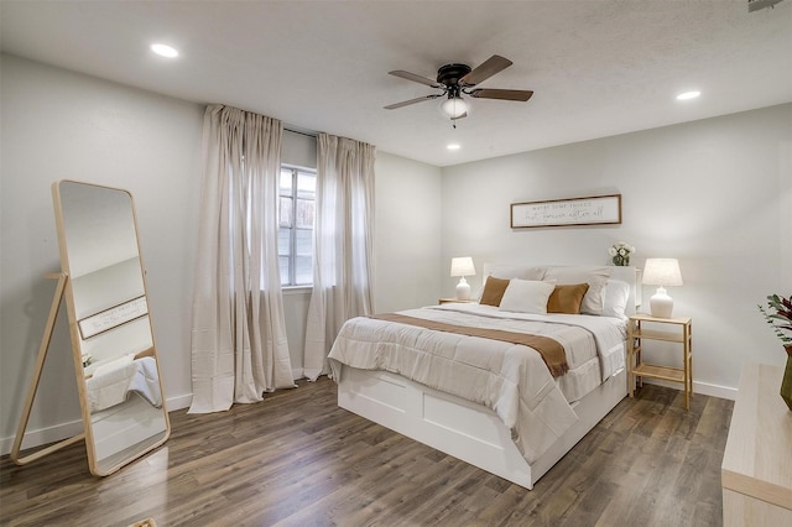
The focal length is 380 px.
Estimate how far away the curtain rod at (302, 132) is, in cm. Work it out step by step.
Edges: (283, 129), (317, 135)
Physical size: about 37.3 cm
Apparent size = sqrt((317 - 283)^2 + (135 - 129)^2) = 35 px
Distance = focal length * physical size / apparent size = 380 * 37.3 / 35 = 405.0 cm
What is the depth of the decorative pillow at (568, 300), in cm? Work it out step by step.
Edges: (547, 312), (588, 284)
Physical size: about 47.1 cm
Apparent size = sqrt((588 - 547)^2 + (312 - 284)^2) = 50 px
Distance = focal length * physical size / apparent size = 380 * 47.1 / 50 = 358.0 cm
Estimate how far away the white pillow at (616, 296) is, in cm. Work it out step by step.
Edges: (616, 279), (616, 318)
Physical size: about 36.7 cm
Apparent size = 318 - 279 = 39 px
Distance = focal length * physical size / apparent size = 380 * 36.7 / 39 = 357.6 cm
